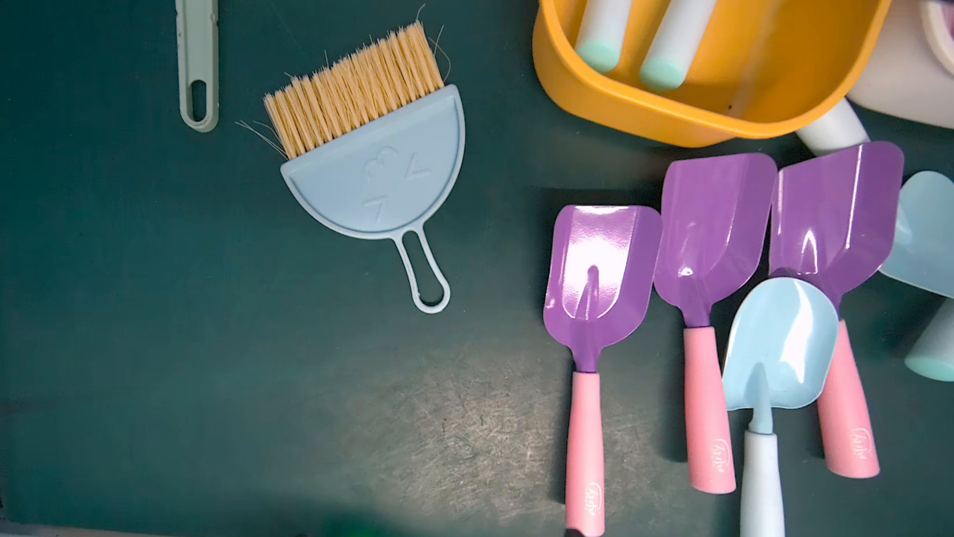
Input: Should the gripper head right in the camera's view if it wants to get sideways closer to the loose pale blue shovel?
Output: yes
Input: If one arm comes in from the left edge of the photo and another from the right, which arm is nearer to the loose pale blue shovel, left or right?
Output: right
